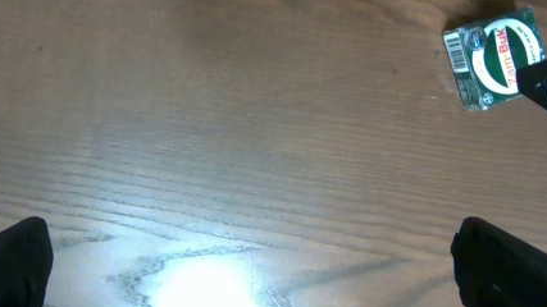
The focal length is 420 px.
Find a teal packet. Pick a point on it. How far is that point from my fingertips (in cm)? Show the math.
Where the fingertips would meet: pixel (247, 243), depth ≈ 9.5 cm
Teal packet: pixel (493, 45), depth ≈ 30.7 cm
Ahead = object depth - fingertip depth = 30.7 - 9.5 = 21.2 cm
Right of the fingertips ≈ 18.1 cm
Down from the fingertips ≈ -7.2 cm
Distance = √(ahead² + right² + down²) = √(21.2² + 18.1² + (-7.2)²) = 28.8 cm
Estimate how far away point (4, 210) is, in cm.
29.1
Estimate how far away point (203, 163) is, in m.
0.307
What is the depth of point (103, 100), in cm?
29.9
